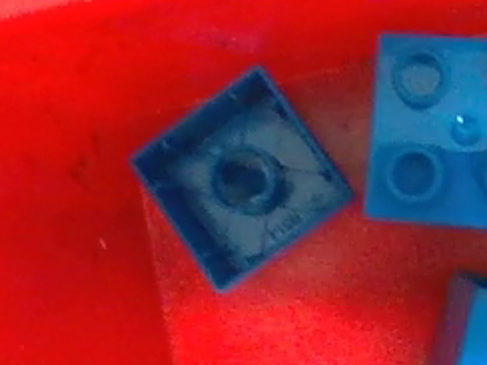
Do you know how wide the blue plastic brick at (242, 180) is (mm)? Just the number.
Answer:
31
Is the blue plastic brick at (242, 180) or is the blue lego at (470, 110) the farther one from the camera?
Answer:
blue plastic brick
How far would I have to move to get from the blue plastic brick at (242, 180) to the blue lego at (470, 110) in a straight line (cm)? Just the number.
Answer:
5
